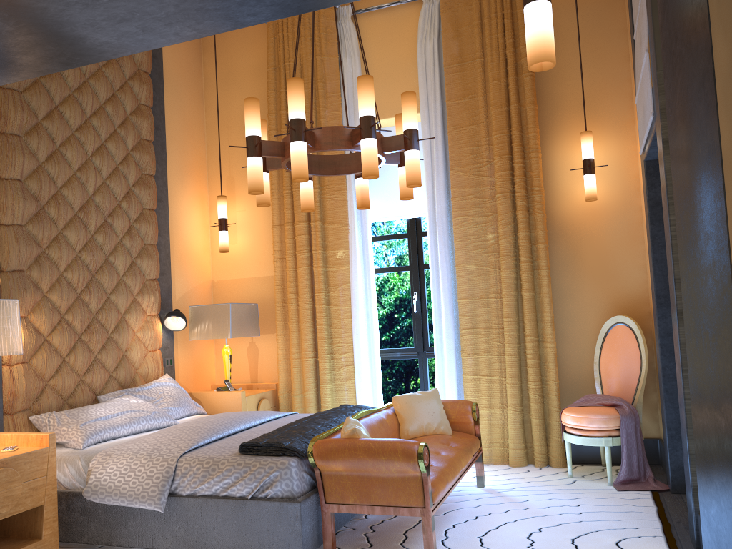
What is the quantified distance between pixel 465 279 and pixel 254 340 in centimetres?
213

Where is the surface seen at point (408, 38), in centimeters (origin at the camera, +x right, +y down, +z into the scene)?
(38, -220, 560)

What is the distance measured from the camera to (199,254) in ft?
19.8

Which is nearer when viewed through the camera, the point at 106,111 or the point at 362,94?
the point at 362,94

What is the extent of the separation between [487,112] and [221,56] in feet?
9.11

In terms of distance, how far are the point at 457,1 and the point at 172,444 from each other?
163 inches

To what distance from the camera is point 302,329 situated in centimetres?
561

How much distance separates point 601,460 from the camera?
190 inches

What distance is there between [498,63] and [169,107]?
2931 mm

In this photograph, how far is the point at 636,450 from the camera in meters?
4.30

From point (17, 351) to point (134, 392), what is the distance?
1460 mm

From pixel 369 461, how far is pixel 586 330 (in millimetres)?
2623

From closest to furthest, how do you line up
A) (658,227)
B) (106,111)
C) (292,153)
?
(292,153) → (658,227) → (106,111)

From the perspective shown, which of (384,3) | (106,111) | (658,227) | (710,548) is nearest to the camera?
(710,548)

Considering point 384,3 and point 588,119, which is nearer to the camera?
point 588,119

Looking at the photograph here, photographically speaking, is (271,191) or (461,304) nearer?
(461,304)

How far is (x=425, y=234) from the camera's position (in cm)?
575

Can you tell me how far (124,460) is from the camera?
3.50 meters

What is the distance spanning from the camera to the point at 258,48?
6.11m

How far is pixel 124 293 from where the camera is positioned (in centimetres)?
489

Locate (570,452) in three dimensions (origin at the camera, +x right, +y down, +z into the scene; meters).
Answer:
(1.46, 1.18, 4.54)

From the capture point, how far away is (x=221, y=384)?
19.8 ft

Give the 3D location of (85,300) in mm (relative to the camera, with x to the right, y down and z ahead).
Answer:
(-2010, 91, 4539)
